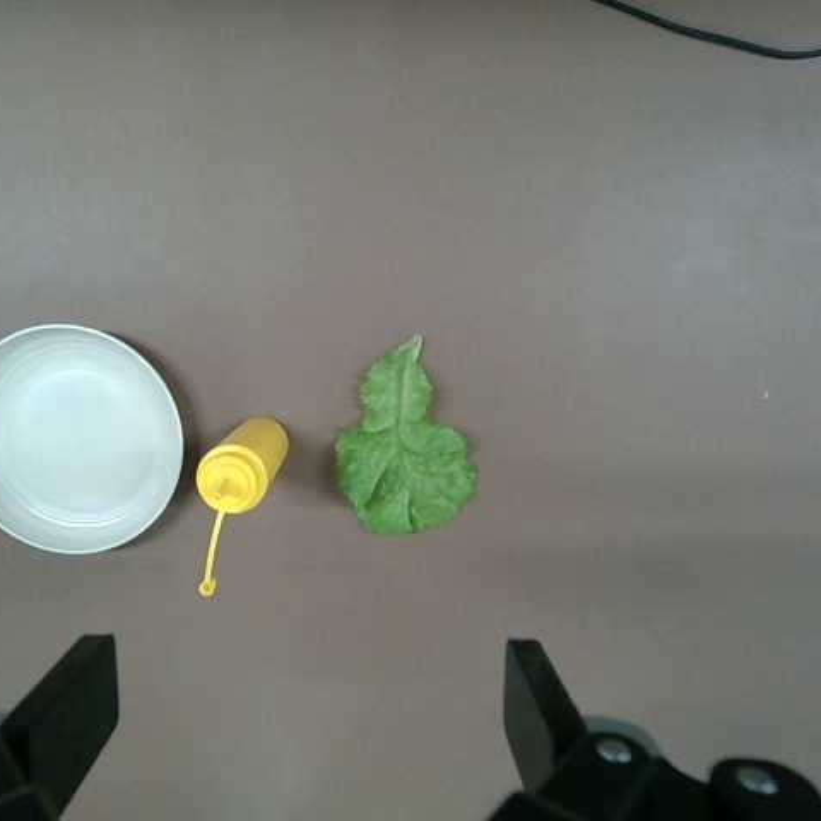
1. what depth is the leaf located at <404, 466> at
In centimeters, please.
The leaf located at <404, 466> sits about 56.5 centimetres away.
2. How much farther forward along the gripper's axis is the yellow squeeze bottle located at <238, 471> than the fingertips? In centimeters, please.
Estimated 26.7 centimetres.
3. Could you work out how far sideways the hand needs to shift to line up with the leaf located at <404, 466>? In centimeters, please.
Estimate: 5.1 centimetres to the right.
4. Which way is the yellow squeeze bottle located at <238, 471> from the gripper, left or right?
Left, that's it.
